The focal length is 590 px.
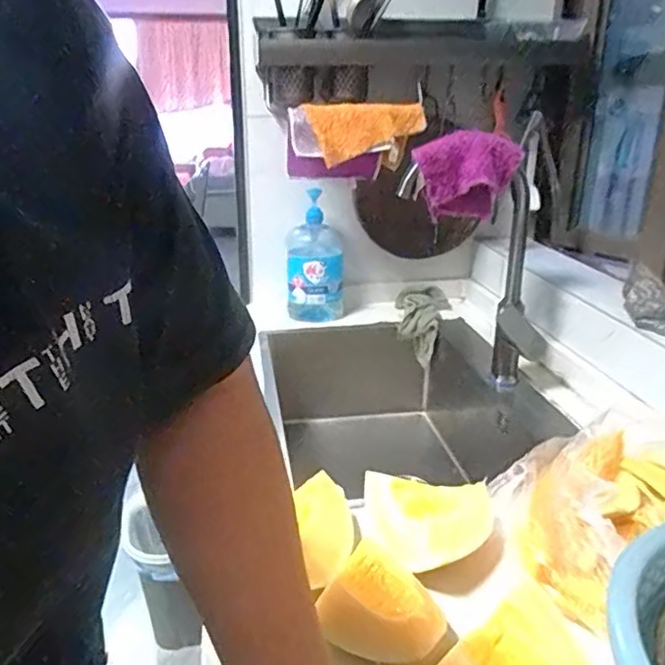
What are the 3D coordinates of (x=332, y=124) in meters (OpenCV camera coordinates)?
(-0.001, -0.378, 1.069)

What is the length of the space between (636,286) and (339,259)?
0.576 meters

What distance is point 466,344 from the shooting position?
4.048ft

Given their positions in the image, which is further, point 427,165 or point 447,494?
point 427,165

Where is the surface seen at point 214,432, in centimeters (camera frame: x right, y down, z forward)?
(-7.0, 5.9, 35.0)

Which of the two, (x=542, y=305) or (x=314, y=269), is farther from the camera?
(x=314, y=269)

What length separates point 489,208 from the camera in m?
0.887

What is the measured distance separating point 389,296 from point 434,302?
0.332ft

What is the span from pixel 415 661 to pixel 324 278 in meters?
0.847

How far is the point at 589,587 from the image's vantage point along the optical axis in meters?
0.547

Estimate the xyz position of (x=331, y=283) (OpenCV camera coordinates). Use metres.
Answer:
(-0.003, -0.103, 1.242)

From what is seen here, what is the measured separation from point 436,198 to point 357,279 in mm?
477

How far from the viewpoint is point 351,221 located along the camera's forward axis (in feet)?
4.198

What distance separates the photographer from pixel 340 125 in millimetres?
1069

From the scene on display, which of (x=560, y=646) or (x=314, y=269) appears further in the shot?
(x=314, y=269)

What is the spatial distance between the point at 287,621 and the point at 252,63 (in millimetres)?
1079

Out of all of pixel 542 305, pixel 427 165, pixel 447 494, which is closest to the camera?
pixel 447 494

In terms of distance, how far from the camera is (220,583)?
1.124 feet

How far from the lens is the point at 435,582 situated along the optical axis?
0.591 meters

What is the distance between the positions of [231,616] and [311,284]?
3.082ft

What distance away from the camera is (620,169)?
261.8 centimetres

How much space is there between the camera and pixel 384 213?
1.257 m

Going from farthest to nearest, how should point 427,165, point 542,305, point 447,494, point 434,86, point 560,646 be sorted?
1. point 434,86
2. point 542,305
3. point 427,165
4. point 447,494
5. point 560,646
